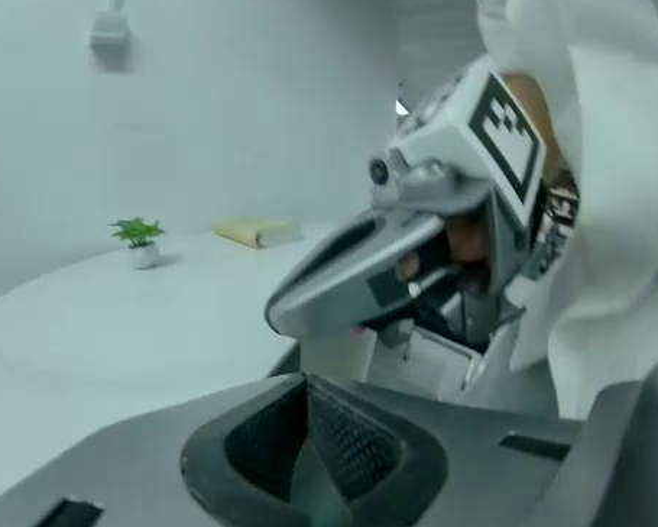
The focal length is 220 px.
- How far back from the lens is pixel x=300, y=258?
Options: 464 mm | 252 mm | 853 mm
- 464 mm
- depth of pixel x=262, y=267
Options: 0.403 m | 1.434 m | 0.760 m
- 0.403 m
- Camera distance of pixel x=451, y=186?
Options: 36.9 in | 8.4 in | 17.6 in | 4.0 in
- 4.0 in
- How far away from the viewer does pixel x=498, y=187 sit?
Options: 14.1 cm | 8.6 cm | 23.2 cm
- 8.6 cm
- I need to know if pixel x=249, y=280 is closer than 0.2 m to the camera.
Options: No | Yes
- No
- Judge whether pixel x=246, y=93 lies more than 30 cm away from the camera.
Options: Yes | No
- Yes
